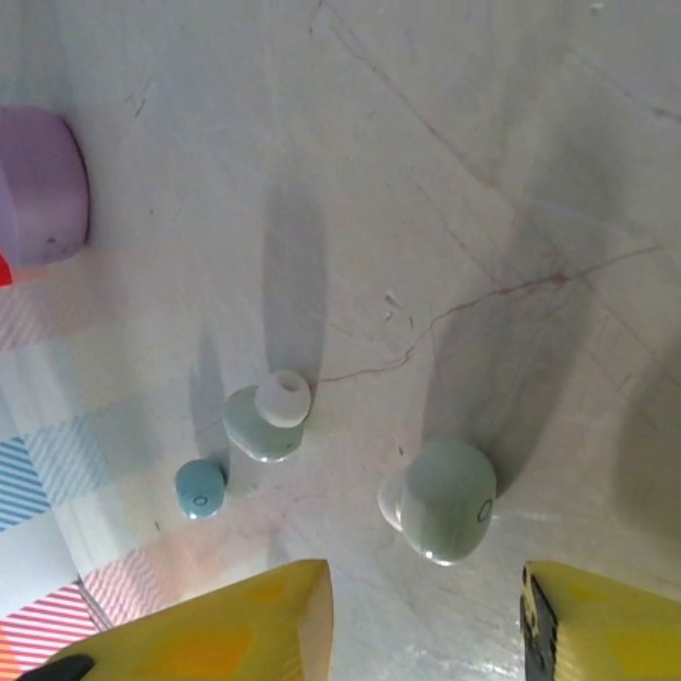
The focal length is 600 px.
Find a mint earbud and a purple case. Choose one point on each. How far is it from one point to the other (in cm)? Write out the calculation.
Mint earbud: at (446, 502), depth: about 9.3 cm
Purple case: at (29, 188), depth: about 18.1 cm
Gap across the image: about 14.4 cm
Depth gap = 18.1 - 9.3 = 8.8 cm
Distance = sqrt(gap across the image^2 + depth gap^2) = sqrt(14.4^2 + 8.8^2) = 16.9 cm
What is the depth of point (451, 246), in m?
0.090
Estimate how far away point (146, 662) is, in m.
0.064
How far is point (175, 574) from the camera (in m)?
0.293
